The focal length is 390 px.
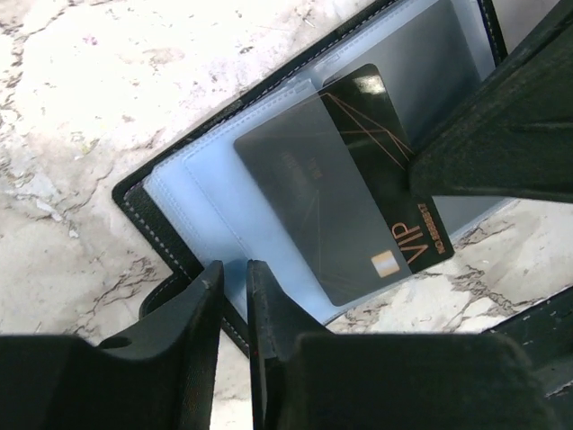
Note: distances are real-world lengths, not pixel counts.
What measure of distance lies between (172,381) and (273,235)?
3.77 inches

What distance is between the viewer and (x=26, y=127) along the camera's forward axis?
12.3cm

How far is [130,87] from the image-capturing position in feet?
0.425

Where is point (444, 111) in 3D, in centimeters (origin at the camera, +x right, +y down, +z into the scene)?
(6.0, -4.0, 15.5)

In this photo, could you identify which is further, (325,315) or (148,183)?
(325,315)

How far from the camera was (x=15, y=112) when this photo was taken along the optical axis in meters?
0.121

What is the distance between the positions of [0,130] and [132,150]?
42 millimetres

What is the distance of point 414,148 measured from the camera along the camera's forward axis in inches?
5.95

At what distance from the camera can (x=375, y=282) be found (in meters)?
0.165

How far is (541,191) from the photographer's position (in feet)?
0.419

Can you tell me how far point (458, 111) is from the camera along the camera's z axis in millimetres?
134

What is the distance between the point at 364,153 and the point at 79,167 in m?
0.102

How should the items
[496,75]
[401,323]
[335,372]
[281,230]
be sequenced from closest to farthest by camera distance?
[335,372] < [496,75] < [281,230] < [401,323]

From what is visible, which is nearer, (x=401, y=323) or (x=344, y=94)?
(x=344, y=94)

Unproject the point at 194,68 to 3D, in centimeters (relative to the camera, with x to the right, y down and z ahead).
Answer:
(-3.2, -5.1, 13.4)

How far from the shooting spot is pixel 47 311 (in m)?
0.142

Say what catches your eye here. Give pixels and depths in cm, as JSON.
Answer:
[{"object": "marble counter", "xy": [5, 134], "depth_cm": 12.1}, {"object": "dark credit card", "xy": [373, 225], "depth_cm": 15.4}, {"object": "card holder", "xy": [198, 192], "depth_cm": 14.1}]

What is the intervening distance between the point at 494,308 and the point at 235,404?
0.472 ft
